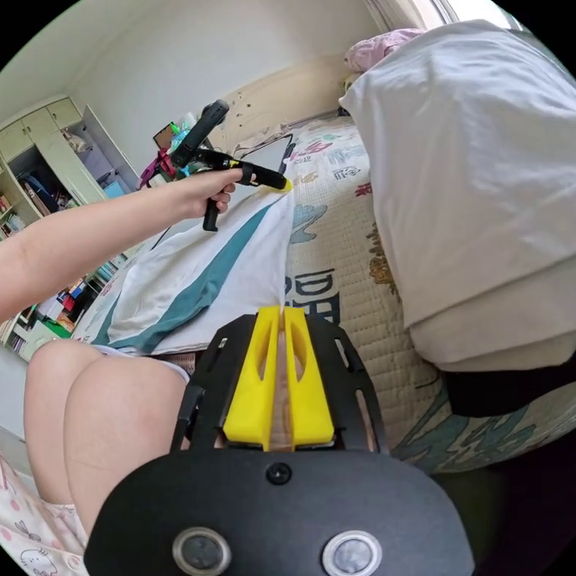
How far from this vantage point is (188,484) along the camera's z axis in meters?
0.034

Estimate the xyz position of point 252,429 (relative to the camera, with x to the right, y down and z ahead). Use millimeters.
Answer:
(-11, 44, 55)

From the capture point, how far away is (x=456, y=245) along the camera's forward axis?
7.5cm

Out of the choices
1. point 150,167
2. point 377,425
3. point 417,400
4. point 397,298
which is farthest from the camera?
point 150,167

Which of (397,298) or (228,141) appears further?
(228,141)

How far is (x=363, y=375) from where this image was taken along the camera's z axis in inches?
2.95

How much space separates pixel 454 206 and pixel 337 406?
98 mm

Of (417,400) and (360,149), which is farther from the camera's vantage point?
(360,149)

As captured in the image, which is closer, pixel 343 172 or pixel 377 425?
pixel 377 425

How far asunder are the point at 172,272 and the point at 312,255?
263mm

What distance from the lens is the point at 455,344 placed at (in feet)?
0.260

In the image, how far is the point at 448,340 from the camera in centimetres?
8.4

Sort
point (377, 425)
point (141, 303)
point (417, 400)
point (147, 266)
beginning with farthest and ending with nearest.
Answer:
1. point (147, 266)
2. point (141, 303)
3. point (417, 400)
4. point (377, 425)

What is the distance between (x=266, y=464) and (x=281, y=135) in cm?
191.2

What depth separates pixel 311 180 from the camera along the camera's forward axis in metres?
0.446

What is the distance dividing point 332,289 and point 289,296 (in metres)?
0.049

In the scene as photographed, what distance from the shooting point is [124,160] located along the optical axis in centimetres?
195.6

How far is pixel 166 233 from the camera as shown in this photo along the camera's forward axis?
0.651 metres

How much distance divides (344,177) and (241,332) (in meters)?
0.415

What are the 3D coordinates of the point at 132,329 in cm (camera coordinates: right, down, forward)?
(-26.1, 6.2, 28.8)

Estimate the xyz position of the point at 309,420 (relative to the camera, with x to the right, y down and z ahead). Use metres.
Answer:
(0.007, 0.042, 0.059)

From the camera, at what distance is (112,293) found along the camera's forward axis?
596mm

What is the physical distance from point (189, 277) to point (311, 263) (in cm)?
19.1
